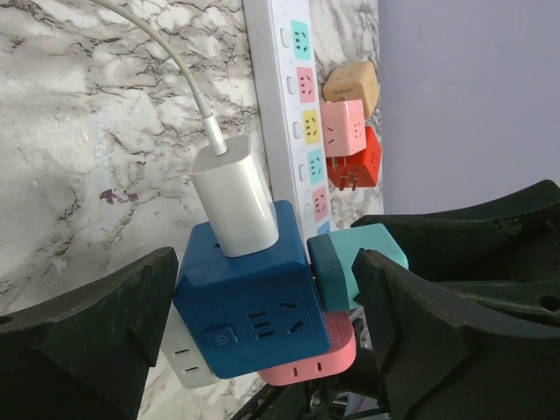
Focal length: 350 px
[request] I want the one farther from the camera, the spot at pixel (284,217) or the spot at pixel (466,241). Answer in a sentence.
[reply] The spot at pixel (466,241) sits farther back.
[request] How far back from the lens is the spot at pixel (445,246)? Tell me briefly.
[reply] 21.1 cm from the camera.
[request] Depth reading at the spot at pixel (414,180)? Answer in a sentence.
[reply] The depth is 70.1 cm.
[request] Depth estimate for the spot at pixel (302,274), please. Tell me briefly.
[reply] Approximately 13.6 cm.
